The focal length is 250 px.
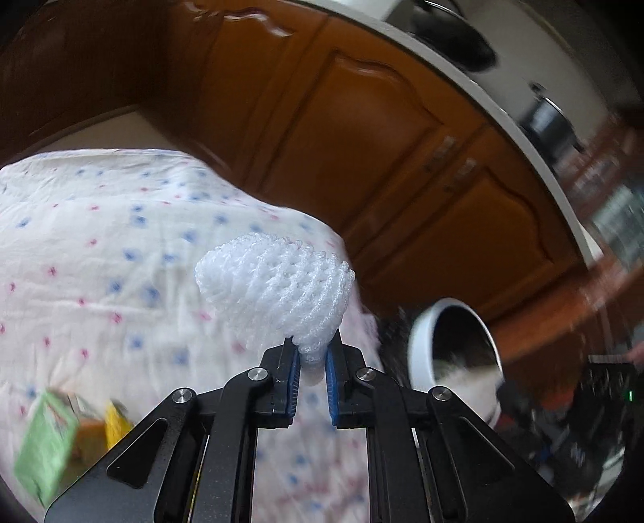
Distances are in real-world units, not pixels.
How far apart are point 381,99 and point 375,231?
35.6 centimetres

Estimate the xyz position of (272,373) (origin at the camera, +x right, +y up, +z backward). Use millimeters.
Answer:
(-14, -39, -83)

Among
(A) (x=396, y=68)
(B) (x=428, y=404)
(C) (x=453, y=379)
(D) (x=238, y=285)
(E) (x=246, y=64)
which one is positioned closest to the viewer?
(B) (x=428, y=404)

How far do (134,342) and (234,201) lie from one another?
9.33 inches

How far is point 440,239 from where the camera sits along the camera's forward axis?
1.906 feet

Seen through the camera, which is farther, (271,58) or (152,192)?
(271,58)

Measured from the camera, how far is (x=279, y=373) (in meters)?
0.084

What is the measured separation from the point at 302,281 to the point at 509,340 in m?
0.780

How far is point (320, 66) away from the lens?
469 mm

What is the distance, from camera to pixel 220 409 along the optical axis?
0.060 m

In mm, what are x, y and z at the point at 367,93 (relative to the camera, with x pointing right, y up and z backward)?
(132, 393, -463)

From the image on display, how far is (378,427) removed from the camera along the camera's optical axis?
56mm

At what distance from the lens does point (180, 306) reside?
0.166 meters

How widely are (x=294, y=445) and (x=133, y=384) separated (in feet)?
0.401

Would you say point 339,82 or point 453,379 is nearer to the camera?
point 453,379

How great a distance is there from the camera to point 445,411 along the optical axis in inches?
2.34

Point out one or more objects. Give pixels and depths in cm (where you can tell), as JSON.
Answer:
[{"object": "bin", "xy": [418, 342], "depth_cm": 25.0}, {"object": "yellow packet", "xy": [114, 422]}, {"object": "green carton", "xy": [44, 438]}, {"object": "flowered cloth", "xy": [100, 262], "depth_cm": 14.6}, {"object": "white foam fruit net", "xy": [278, 293]}]

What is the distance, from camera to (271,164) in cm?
71.4
